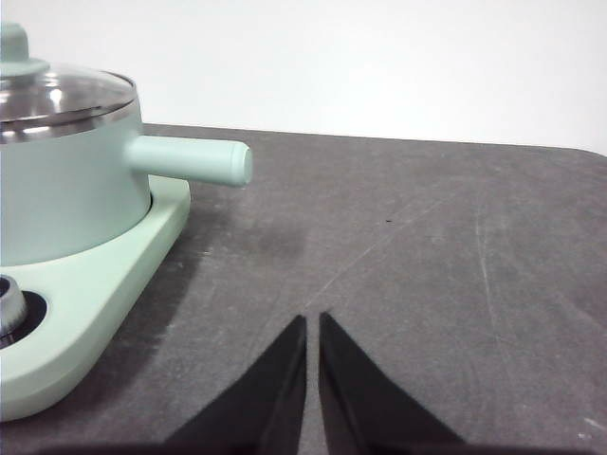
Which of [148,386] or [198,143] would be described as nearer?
[148,386]

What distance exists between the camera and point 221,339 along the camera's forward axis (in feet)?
0.986

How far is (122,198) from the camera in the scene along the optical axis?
302mm

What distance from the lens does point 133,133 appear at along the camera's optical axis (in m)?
0.298

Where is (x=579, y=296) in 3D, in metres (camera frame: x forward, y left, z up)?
(0.364, -0.228, -0.059)

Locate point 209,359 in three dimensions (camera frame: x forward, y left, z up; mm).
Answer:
(284, 68, -89)

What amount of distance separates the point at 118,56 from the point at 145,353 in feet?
1.885

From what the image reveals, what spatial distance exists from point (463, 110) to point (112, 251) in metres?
0.597

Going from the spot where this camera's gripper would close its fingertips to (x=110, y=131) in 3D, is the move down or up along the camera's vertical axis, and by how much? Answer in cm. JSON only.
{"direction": "up", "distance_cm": 9.1}

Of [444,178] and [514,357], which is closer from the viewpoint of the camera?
[514,357]

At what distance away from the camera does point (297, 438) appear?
0.103 m

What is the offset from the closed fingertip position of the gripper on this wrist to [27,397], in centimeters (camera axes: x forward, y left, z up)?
(8.2, 13.7, -5.3)

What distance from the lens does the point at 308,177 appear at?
559 millimetres

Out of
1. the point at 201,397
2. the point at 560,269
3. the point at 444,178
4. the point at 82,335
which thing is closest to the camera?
the point at 82,335

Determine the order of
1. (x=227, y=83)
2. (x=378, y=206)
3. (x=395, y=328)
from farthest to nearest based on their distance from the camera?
(x=227, y=83), (x=378, y=206), (x=395, y=328)

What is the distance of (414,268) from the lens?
0.388 meters

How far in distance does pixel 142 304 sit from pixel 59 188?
0.109m

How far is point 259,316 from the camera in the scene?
323 millimetres

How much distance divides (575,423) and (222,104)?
640 mm

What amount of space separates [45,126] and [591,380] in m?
0.376

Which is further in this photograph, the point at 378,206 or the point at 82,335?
the point at 378,206

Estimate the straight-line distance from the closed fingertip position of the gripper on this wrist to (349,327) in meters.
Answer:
0.202

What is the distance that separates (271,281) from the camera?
36.2cm

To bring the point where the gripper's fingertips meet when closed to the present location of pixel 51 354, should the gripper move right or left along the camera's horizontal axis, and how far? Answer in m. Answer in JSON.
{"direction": "left", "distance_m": 0.128}

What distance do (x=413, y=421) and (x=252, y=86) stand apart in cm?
69.1

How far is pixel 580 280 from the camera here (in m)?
0.386

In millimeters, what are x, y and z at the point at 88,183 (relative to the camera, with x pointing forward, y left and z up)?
(275, 142, 27)
